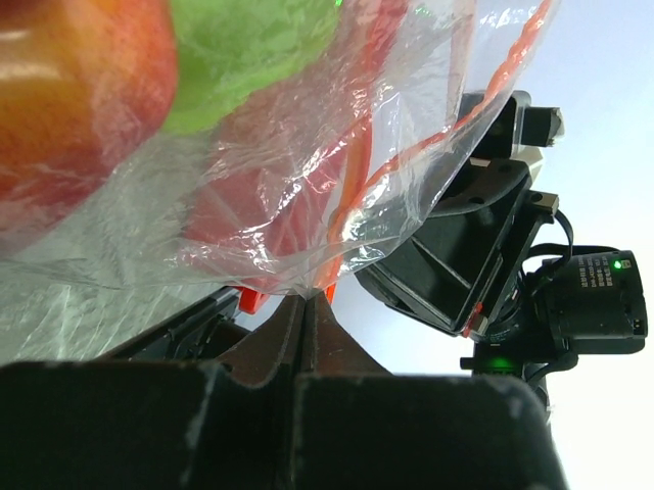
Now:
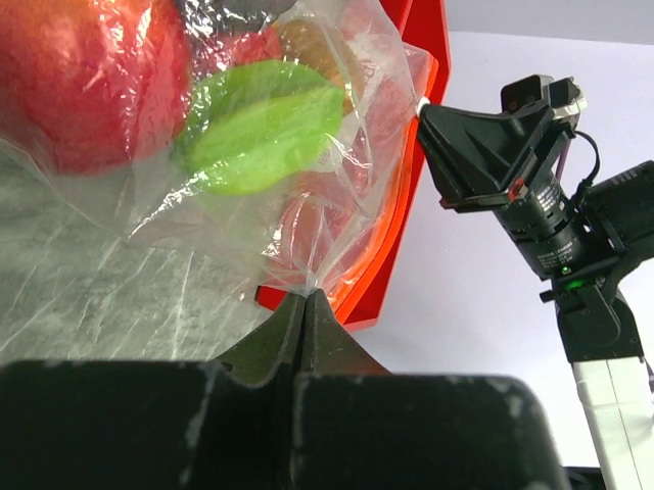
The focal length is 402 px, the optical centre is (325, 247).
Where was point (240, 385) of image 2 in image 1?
on the gripper
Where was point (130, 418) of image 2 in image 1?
on the gripper
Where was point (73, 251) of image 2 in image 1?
out of view
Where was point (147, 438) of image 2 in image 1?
on the gripper
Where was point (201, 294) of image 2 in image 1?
[100, 267]
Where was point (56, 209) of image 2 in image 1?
out of view
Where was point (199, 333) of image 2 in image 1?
[98, 315]
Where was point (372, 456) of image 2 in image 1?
on the gripper
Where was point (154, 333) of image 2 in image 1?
[26, 340]
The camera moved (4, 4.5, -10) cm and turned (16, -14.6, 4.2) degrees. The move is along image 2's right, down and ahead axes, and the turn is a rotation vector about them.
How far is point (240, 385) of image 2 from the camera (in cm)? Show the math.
Match in image 1: it moves with the camera, so can't triangulate
Depth ≈ 4.0 cm
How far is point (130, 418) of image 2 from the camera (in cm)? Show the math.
Match in image 1: it moves with the camera, so can't triangulate
Depth ≈ 3.0 cm
